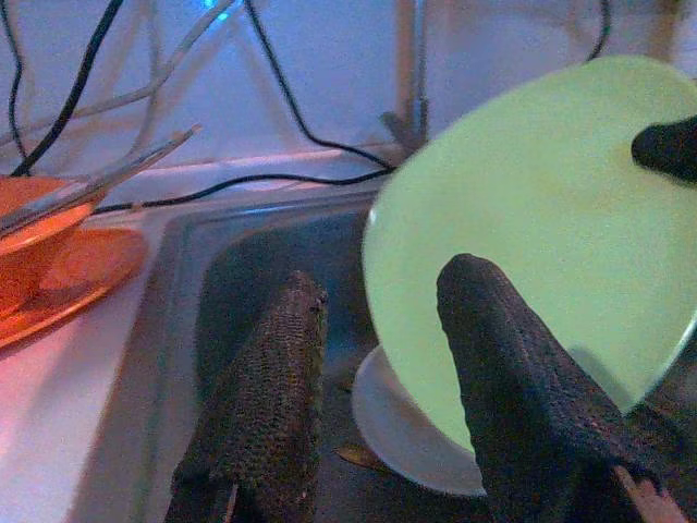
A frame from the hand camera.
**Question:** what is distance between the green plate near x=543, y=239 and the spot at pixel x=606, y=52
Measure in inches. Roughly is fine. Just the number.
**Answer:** 18

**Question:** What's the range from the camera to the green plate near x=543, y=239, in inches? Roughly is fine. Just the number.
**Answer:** 9

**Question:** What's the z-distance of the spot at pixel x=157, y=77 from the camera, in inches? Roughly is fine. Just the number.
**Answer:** 16

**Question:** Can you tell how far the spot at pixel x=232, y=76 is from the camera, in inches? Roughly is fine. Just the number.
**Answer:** 17

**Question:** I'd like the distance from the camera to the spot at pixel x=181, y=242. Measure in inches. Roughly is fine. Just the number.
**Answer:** 15

